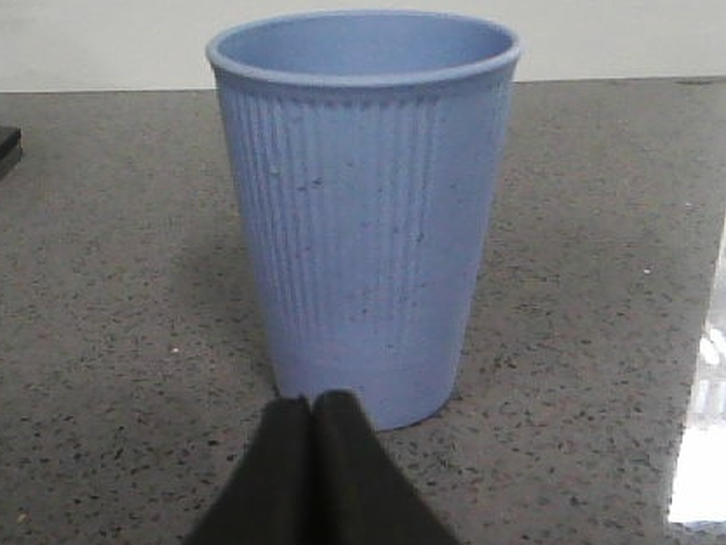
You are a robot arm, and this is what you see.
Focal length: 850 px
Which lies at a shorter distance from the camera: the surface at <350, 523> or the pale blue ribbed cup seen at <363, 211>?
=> surface at <350, 523>
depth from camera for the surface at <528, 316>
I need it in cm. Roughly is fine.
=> 30
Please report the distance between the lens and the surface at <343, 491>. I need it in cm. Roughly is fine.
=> 9
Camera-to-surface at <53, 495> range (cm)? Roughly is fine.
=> 22
